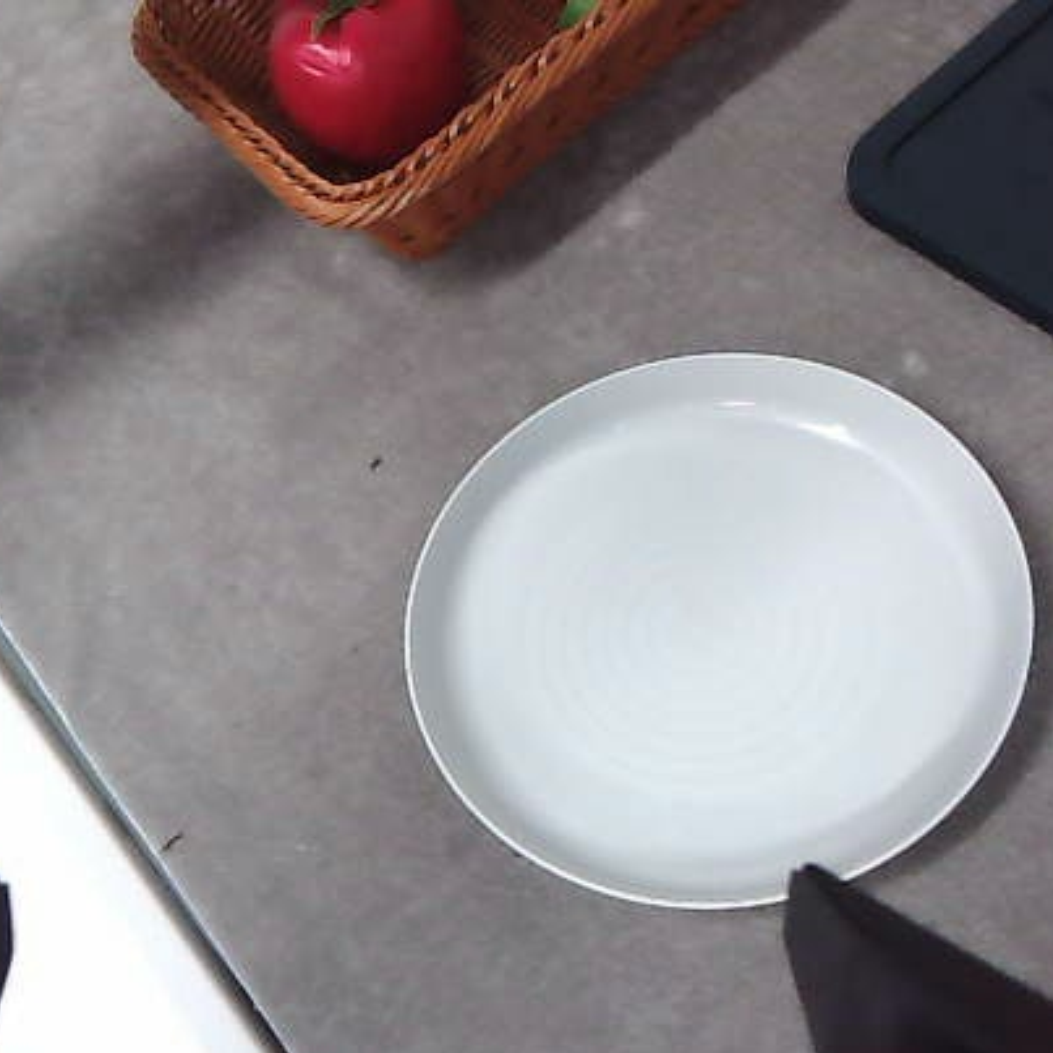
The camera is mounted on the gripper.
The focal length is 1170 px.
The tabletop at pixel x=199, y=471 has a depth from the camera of 476 mm.
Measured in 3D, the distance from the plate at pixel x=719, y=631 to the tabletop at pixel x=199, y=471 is 219 mm.
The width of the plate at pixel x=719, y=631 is 187 mm.
